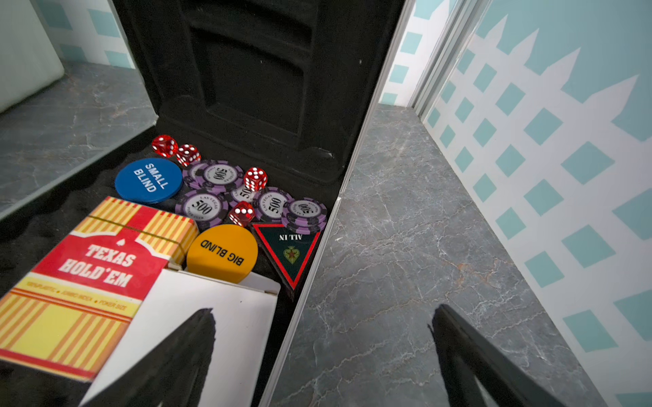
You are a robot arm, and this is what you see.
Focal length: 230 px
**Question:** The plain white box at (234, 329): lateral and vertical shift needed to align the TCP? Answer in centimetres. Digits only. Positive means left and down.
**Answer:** (4.9, 3.2)

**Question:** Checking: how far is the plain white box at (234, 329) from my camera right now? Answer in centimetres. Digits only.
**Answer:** 12.9

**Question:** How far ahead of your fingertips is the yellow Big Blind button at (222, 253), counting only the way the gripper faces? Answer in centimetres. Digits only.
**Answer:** 7.2

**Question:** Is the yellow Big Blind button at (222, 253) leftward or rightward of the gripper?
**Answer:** left

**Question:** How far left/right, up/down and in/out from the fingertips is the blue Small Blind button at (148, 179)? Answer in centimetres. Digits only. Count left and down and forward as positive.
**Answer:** (15.4, -1.1, 12.2)

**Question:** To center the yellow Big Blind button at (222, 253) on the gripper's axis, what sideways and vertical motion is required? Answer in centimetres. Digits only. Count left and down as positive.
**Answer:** (7.4, 2.3)

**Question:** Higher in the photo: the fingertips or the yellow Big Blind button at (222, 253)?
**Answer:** the yellow Big Blind button at (222, 253)

